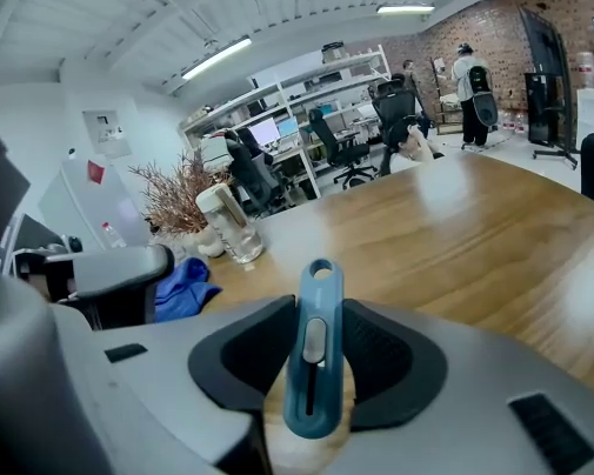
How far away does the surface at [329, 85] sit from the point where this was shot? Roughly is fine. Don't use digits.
two hundred thirty-six centimetres
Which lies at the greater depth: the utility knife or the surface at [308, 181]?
the surface at [308, 181]
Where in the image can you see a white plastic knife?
not in this picture
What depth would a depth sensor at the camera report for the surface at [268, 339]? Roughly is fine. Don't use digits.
nine centimetres
